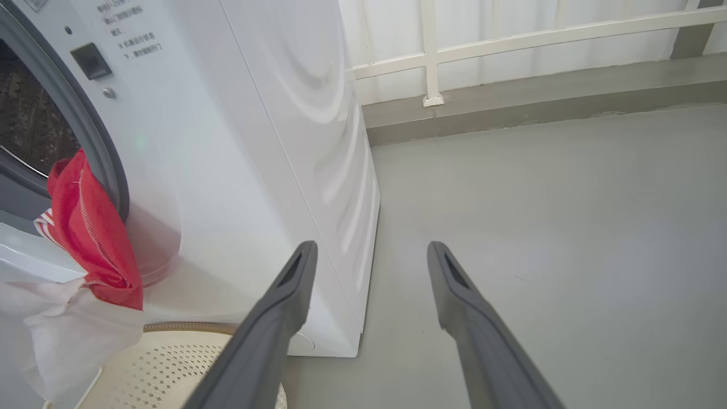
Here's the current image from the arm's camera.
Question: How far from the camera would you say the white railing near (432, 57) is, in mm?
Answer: 854

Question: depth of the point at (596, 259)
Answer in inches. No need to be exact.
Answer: 18

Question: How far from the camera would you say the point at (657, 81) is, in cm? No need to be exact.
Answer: 75

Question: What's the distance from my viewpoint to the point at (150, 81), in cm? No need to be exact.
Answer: 18

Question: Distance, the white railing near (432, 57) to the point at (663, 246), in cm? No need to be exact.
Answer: 72

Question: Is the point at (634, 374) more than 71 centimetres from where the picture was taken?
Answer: no

